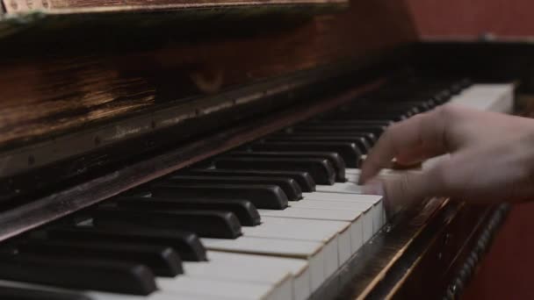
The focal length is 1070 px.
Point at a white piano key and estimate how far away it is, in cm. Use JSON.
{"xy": [277, 250], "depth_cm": 49.3}
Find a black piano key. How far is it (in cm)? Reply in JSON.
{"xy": [111, 252], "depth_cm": 47.9}
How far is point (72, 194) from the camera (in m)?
0.553
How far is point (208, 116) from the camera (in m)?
0.695
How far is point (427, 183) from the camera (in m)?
0.579
